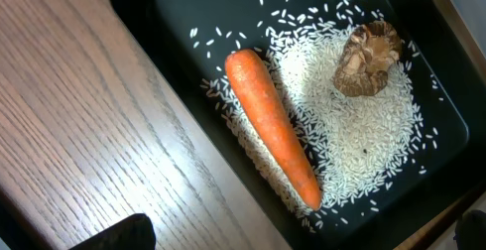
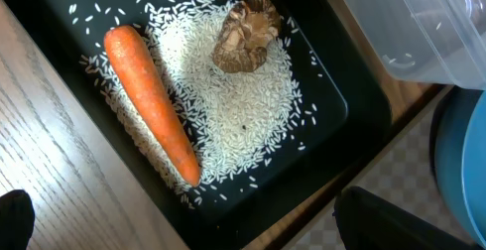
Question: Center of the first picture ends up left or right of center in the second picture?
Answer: Left

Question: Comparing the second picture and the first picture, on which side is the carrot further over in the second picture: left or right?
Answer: Left

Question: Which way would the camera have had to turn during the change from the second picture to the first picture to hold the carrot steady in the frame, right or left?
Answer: Right

